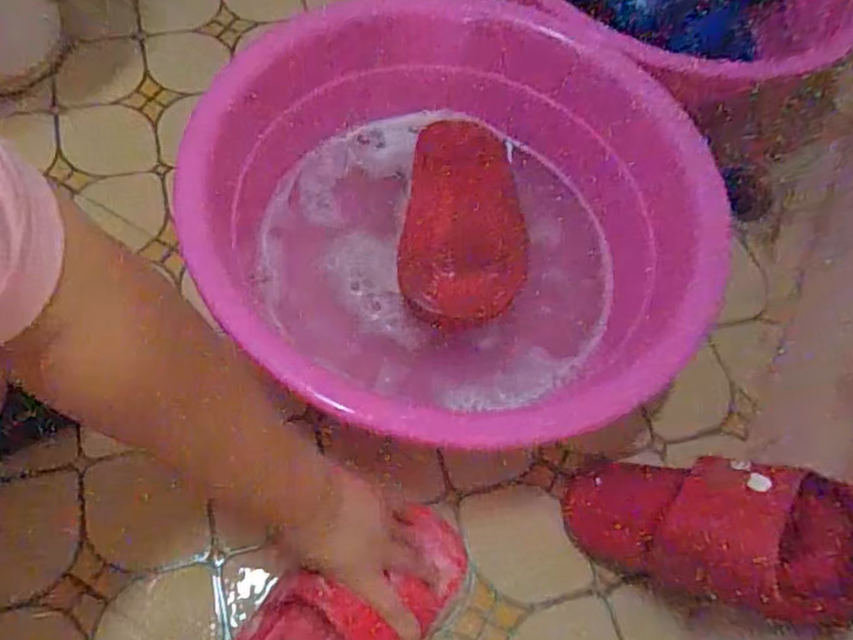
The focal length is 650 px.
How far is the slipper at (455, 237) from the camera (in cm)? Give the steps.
Edges: (479, 124), (446, 329)
Physical size across the view ~ 20.6 cm
Size in pixels = sqrt((479 - 446)**2 + (329 - 124)**2) = 208 px
Distance from the camera = focal length * physical size / size in pixels = 650 * 20.6 / 208 = 64.4 cm
